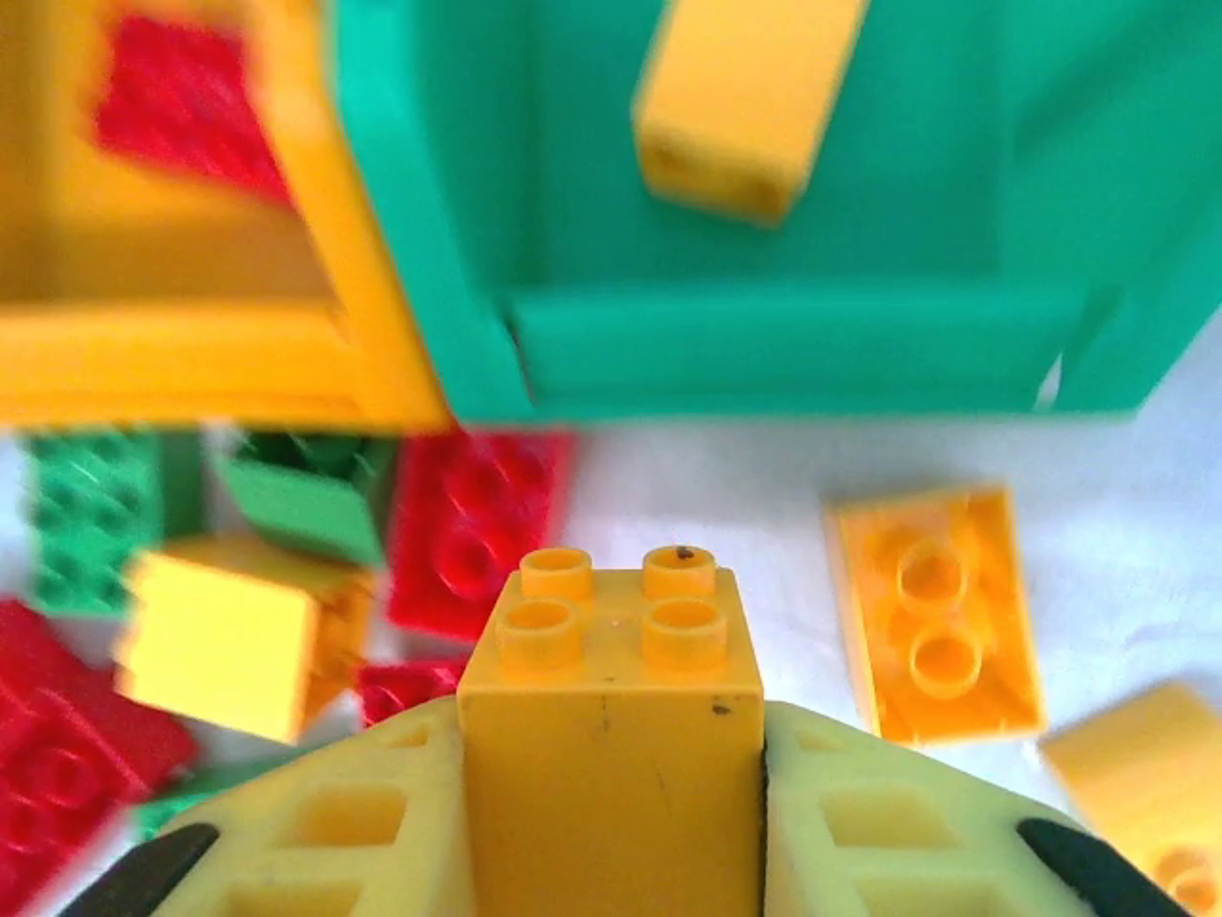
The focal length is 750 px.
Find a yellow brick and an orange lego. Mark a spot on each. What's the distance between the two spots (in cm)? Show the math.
Yellow brick: pixel (739, 81), depth ≈ 12.8 cm
Orange lego: pixel (936, 625), depth ≈ 14.4 cm
Gap across the image ≈ 10.5 cm
Depth gap = 14.4 − 12.8 = 1.6 cm
Distance = √(gap across the image² + depth gap²) = √(10.5² + 1.6²) = 10.6 cm
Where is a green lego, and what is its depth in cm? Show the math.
Position in the image: (312, 495)
Edge pixels: (225, 485), (388, 503)
Apparent size = √((388 − 225)² + (503 − 485)²) = 164 px
Physical size ≈ 3.4 cm
Distance from the camera = focal length × physical size / apparent size = 750 × 3.4 / 164 = 15.5 cm
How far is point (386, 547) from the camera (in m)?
0.163
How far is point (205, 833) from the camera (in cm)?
6.3
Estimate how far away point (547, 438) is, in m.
0.150
